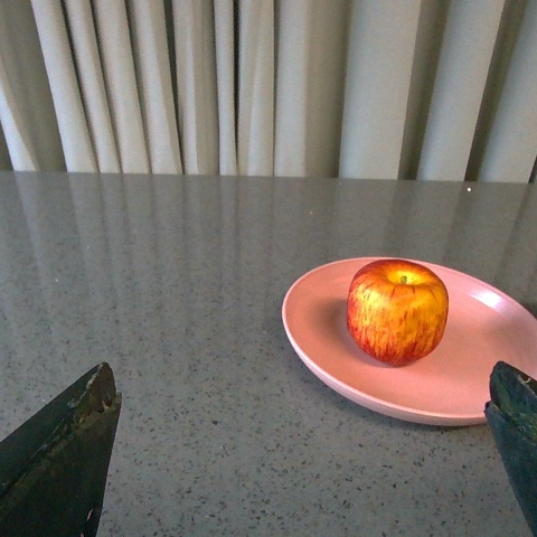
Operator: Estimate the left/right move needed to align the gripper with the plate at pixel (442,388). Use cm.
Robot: right 12.1
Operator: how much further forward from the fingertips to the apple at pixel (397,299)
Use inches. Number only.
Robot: 6.6
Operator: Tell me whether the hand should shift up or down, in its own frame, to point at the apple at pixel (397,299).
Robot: down
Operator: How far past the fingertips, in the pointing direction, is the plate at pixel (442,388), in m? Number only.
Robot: 0.150
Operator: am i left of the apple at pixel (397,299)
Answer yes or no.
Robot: Yes
